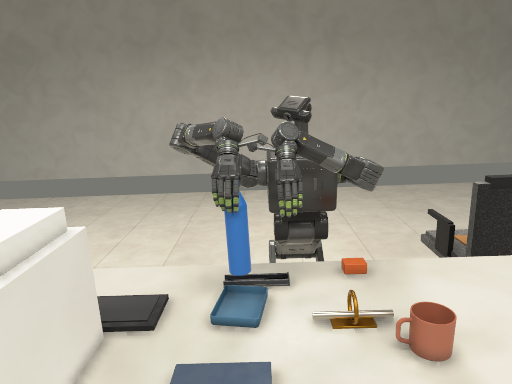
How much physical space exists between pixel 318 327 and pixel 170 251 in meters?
2.65

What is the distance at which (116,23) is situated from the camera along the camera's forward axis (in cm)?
653.0

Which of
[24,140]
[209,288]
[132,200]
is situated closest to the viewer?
[209,288]

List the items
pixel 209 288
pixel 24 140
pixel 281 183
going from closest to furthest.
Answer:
pixel 281 183, pixel 209 288, pixel 24 140

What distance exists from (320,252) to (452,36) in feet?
20.71

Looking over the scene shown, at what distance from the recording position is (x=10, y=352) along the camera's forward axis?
2.088 ft

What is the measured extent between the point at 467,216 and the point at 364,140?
3152 mm

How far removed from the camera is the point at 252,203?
4.96m

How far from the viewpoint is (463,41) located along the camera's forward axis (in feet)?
21.42

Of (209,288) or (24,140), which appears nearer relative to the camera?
(209,288)

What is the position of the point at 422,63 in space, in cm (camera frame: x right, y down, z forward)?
(299.8, -231.4, 662.6)

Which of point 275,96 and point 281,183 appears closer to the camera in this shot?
point 281,183

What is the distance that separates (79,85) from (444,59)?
21.842ft

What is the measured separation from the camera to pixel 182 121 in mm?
6930

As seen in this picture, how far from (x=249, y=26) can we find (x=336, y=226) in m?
4.29

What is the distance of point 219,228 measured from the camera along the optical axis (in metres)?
4.04

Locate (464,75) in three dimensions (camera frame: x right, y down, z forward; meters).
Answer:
(3.777, -2.110, 6.667)

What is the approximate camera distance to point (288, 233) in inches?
65.12

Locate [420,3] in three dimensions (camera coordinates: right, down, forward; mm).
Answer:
(2855, -3272, 6389)

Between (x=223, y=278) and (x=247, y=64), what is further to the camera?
(x=247, y=64)

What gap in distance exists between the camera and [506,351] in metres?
0.88

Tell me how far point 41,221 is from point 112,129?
6714mm

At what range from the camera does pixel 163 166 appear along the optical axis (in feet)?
23.44
